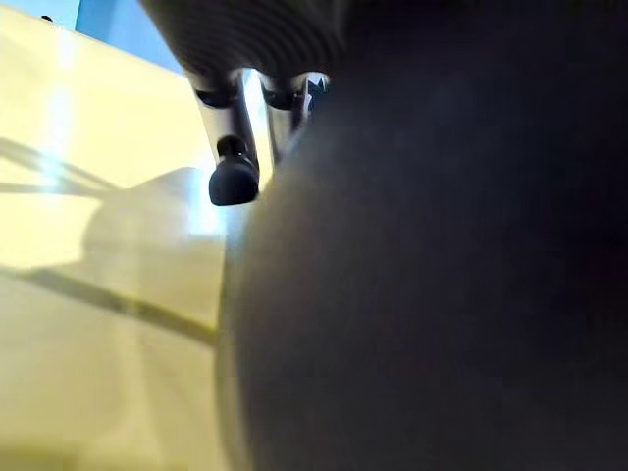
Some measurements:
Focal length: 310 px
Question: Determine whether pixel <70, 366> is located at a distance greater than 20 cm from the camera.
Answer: no

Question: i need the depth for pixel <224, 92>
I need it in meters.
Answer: 0.108 m from the camera.

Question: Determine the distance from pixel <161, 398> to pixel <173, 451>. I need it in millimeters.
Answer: Around 15 mm, point to point.

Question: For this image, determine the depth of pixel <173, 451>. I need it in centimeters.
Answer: It's roughly 8.5 cm from the lens.

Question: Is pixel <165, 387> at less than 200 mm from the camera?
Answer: yes

